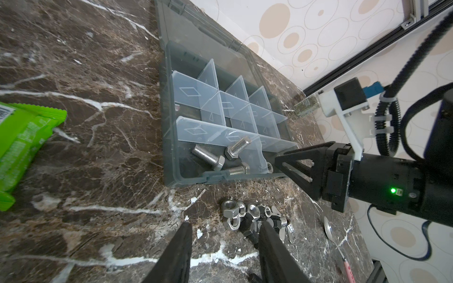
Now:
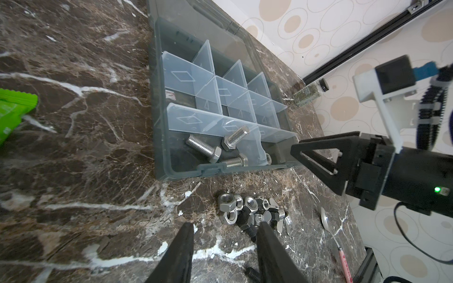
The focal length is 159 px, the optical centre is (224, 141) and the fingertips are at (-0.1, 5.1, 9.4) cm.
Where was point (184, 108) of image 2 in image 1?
[191, 120]
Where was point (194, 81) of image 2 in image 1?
[200, 96]
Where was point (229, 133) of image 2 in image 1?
[232, 143]
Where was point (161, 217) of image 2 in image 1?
[168, 221]
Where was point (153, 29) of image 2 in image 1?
[164, 51]
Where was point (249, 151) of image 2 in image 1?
[250, 160]
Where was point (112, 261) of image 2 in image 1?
[125, 261]
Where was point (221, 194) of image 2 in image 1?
[224, 201]
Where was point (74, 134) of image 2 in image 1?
[94, 144]
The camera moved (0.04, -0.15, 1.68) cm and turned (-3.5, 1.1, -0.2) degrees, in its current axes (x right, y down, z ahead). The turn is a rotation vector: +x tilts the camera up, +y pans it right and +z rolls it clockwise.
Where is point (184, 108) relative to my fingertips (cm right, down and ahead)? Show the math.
In image 1: (191, 120)
Lens distortion: small
Corrected for the turn = (191, 120) rotated by (3.5, -1.1, 0.2) degrees = (188, 110)
Shift in x = 188 − 184 = 4 px, too small to triangulate
Estimated depth ≈ 16.9 cm
Right of the camera ≈ -4.3 cm
Down from the camera ≈ -3.2 cm
Offset = (right, down, depth) − fingertips = (-4.3, -3.2, 16.9) − (-0.1, 5.1, 9.4) = (-4.2, -8.3, 7.5) cm
Between the fingers? no
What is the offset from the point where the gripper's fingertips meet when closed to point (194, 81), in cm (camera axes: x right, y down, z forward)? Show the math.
In image 1: (200, 96)
Lens distortion: small
Corrected for the turn = (200, 96) rotated by (3.5, -1.1, 0.2) degrees = (197, 85)
Shift in y = 85 − 81 = 4 px, too small to triangulate
Estimated depth ≈ 22.8 cm
Right of the camera ≈ -4.3 cm
Down from the camera ≈ -7.9 cm
Offset = (right, down, depth) − fingertips = (-4.3, -7.9, 22.8) − (-0.1, 5.1, 9.4) = (-4.2, -13.0, 13.4) cm
Between the fingers? no
